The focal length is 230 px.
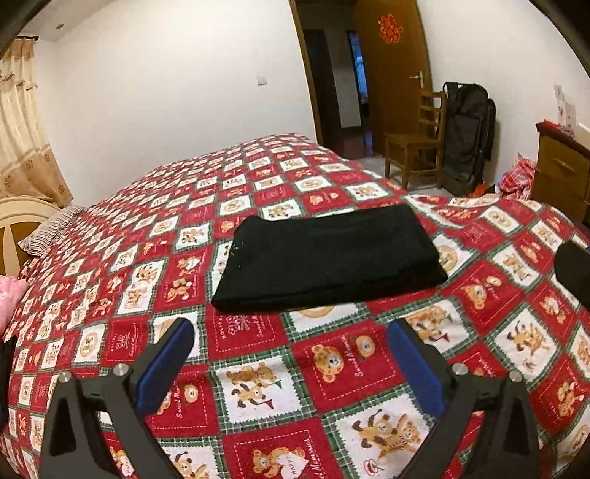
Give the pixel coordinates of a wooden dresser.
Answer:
(562,173)

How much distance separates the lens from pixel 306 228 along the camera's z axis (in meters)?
0.352

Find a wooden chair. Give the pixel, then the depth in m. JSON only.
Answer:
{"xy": [418, 146], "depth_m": 1.536}

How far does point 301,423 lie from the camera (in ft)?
0.535

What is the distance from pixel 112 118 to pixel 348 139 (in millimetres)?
3437

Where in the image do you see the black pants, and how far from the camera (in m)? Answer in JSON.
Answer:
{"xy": [326, 260], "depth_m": 0.288}

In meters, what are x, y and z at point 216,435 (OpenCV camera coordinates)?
(-0.075, 0.189, 0.156)

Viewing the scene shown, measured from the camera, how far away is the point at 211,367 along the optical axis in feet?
0.732

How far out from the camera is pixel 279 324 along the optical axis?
10.32 inches

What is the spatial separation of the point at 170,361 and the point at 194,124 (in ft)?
7.472

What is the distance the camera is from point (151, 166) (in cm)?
185.6

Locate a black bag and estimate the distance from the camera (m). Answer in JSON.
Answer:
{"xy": [467, 135], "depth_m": 1.227}

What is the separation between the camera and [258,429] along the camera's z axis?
16.2 centimetres

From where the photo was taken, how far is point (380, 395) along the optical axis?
0.169 metres

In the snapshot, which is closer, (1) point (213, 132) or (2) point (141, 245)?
(2) point (141, 245)

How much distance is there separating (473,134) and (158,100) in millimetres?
2602

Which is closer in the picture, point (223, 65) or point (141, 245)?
point (141, 245)

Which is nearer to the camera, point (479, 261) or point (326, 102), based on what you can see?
point (479, 261)

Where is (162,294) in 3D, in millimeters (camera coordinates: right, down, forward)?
(-223, 90, 338)

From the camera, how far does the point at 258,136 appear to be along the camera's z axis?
83.30 inches

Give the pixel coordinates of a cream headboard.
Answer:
(15, 226)

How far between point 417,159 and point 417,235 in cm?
200.5

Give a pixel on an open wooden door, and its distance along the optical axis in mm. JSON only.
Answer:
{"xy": [391, 78], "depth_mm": 1803}
